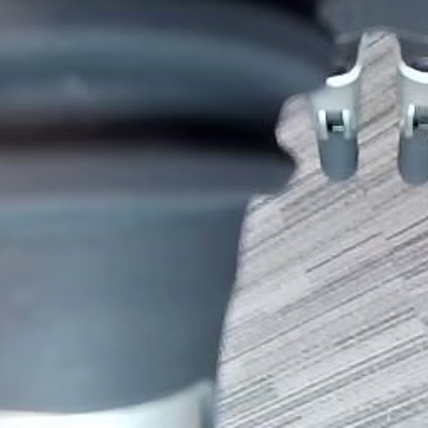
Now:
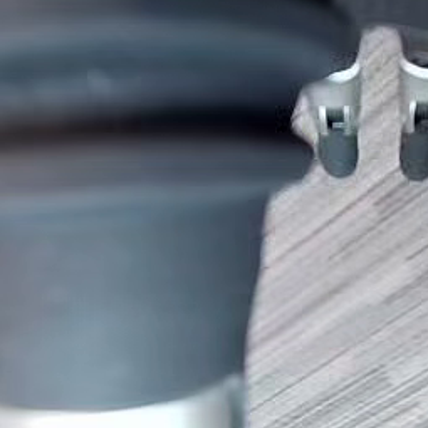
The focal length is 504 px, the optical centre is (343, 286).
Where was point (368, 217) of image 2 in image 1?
[272, 222]
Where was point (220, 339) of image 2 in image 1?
on the gripper
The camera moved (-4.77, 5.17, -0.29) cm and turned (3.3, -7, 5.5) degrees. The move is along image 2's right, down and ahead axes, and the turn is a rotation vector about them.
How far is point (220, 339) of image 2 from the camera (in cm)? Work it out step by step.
Match in image 1: it moves with the camera, so can't triangulate
Estimated depth ≈ 6.1 cm
